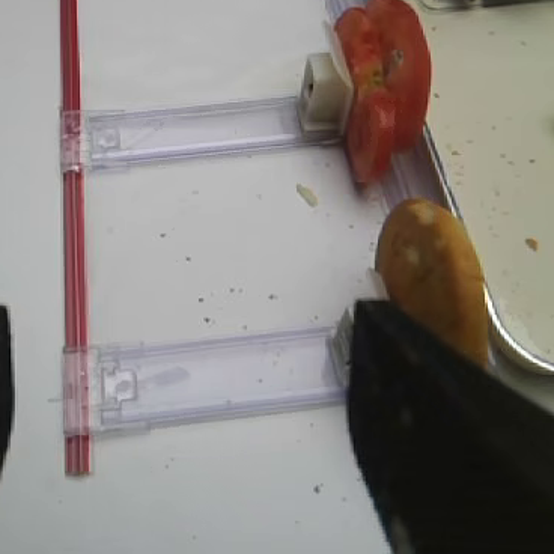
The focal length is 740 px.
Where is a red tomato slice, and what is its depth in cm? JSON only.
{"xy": [407, 63], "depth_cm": 34.7}
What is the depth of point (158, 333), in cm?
34.6
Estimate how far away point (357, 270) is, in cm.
36.0
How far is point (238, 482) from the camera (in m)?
0.309
